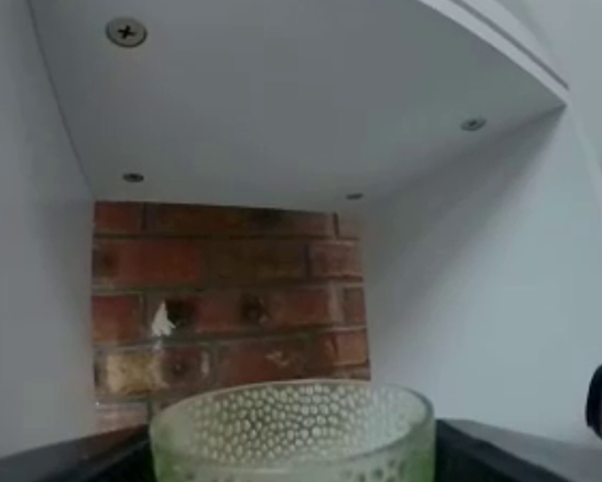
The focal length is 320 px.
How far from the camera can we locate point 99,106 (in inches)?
5.40

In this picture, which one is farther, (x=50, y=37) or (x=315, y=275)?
(x=315, y=275)

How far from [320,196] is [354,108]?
128mm

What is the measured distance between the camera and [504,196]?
7.68 inches

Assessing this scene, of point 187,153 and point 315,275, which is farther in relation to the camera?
point 315,275

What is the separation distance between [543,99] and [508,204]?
6.9 centimetres

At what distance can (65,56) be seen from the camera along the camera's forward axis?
0.103 metres

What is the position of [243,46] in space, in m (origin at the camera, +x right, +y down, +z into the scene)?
(-0.022, -0.077, 0.118)

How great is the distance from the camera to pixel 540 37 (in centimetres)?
16.6

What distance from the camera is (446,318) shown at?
23.5 cm

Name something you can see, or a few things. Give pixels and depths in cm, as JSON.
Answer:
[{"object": "red brick wall", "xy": [234, 296], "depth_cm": 35.8}]

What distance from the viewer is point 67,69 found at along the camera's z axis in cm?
11.0

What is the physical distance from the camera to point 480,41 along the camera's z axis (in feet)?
0.386

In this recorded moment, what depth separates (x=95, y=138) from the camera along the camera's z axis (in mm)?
161

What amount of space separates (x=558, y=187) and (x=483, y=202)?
0.176 ft

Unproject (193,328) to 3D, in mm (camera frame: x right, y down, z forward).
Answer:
(-116, 94, 331)

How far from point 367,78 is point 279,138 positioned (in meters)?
0.066

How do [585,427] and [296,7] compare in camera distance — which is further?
[585,427]
